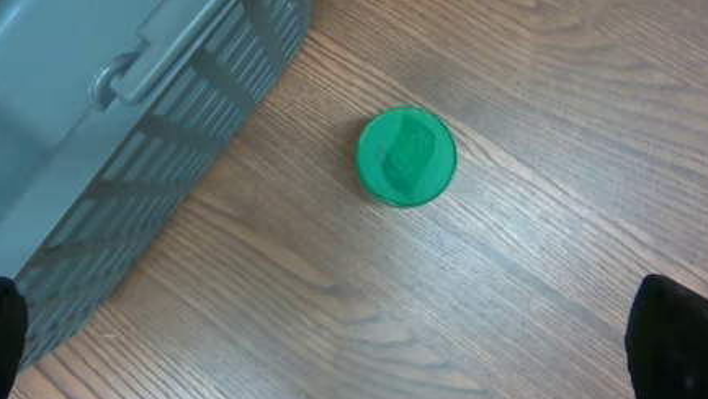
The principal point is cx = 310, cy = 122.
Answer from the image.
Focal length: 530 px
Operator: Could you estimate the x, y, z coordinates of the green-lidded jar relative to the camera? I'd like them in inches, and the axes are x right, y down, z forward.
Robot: (2.5, 0.6, 13.8)
